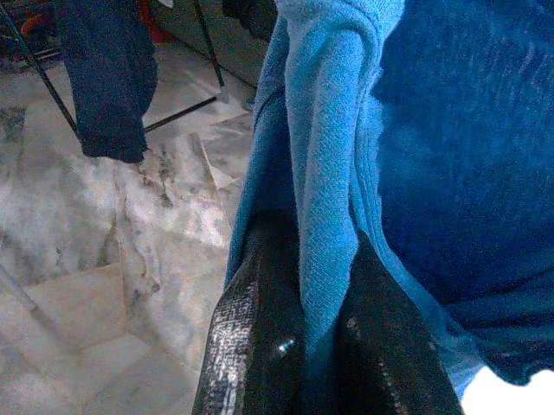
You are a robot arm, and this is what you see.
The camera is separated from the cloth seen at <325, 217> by 6 centimeters.
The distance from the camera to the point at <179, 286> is 89 centimeters.
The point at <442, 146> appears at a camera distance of 15 centimeters.
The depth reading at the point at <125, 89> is 63 centimeters.
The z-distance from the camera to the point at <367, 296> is 6 centimeters.
